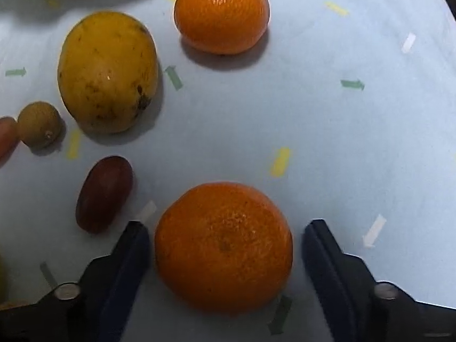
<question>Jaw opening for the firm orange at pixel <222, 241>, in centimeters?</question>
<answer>Around 4cm.</answer>
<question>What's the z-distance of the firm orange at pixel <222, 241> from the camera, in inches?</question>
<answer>Around 4in.</answer>
